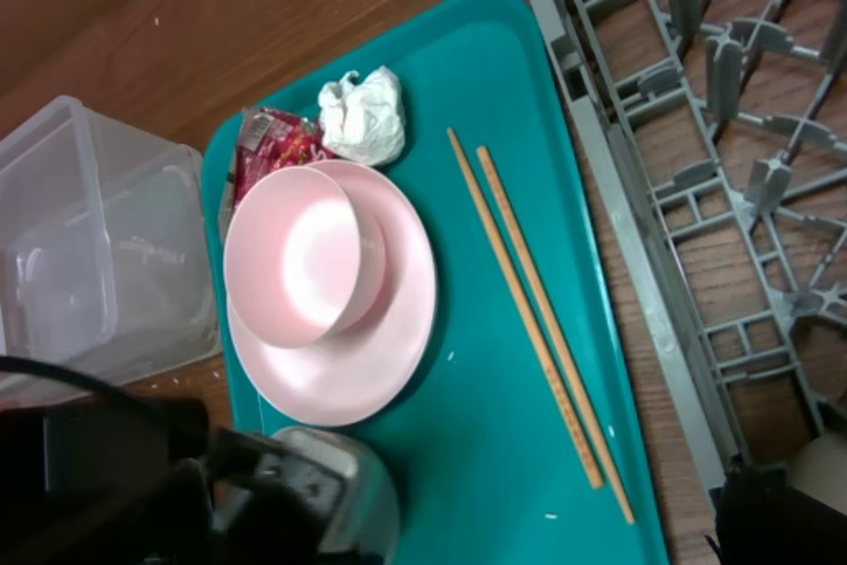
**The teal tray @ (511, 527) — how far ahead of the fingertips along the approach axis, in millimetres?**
I'd say 170 mm.

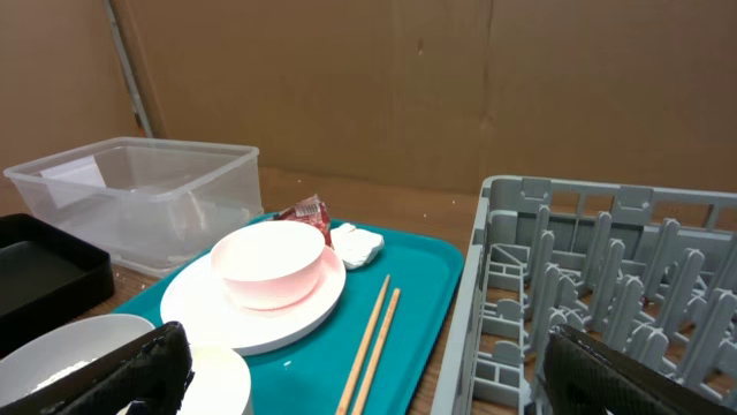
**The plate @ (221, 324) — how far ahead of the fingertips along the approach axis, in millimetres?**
I'd say 208 mm.

